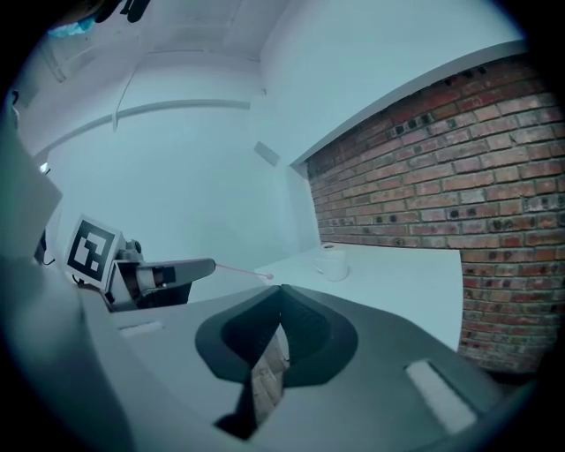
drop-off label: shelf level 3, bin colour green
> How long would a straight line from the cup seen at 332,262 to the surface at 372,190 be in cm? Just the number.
50.3
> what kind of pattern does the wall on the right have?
it has rows of reddish bricks with pale mortar lines between them.
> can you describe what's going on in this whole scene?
it's a wide fisheye view of a room with pale walls, part of one side being bare masonry. a dark gripper fills the bottom of the view, and a white table with a small white container on it sits beyond. on the left, another robotic-looking gripper holds a thin pinkish stick out over the table.
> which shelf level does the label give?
shelf level 3
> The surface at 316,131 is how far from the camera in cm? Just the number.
71.7
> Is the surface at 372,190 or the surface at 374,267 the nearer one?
surface at 374,267
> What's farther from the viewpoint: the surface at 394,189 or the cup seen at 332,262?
surface at 394,189
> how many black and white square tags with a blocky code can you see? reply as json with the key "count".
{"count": 1}
